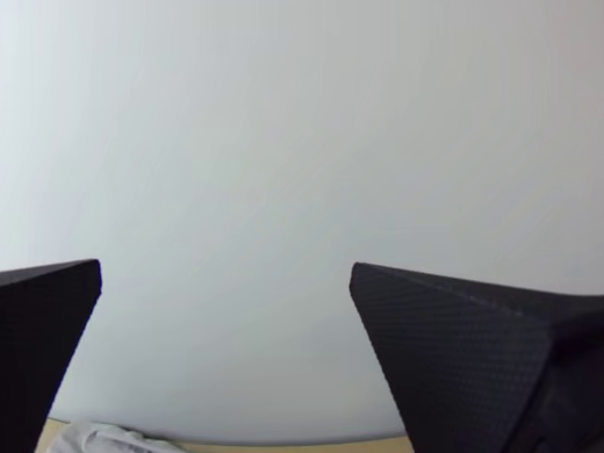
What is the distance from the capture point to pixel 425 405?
0.079 m

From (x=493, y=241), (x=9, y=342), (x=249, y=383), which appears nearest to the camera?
(x=9, y=342)

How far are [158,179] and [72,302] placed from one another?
45.3 cm

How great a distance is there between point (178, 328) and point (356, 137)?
370 mm

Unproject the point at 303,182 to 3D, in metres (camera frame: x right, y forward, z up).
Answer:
(0.002, 0.500, 0.054)

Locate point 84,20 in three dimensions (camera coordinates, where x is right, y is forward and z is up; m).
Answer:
(-0.298, 0.442, 0.286)

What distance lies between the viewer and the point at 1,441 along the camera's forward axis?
0.170 ft

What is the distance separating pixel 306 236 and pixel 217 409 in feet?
1.088

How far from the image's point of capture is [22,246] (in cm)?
54.7

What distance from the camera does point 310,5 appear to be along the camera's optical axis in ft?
1.418

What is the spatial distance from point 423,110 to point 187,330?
44.6 centimetres

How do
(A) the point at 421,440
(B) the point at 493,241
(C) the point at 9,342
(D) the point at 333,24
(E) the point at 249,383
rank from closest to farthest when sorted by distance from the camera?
(C) the point at 9,342, (A) the point at 421,440, (D) the point at 333,24, (B) the point at 493,241, (E) the point at 249,383

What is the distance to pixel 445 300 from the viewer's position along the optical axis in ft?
0.242

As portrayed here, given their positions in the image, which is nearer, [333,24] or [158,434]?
[333,24]

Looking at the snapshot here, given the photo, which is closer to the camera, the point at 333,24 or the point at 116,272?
the point at 333,24

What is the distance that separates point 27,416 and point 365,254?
481 mm

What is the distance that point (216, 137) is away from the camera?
487mm

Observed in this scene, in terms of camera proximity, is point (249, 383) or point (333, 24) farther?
point (249, 383)

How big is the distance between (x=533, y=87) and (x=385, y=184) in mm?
251

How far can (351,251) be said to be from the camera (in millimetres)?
521

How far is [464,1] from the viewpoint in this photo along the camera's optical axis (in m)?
0.421

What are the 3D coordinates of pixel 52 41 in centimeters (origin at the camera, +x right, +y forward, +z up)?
(-35.7, 45.1, 26.6)

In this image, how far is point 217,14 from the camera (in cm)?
43.9
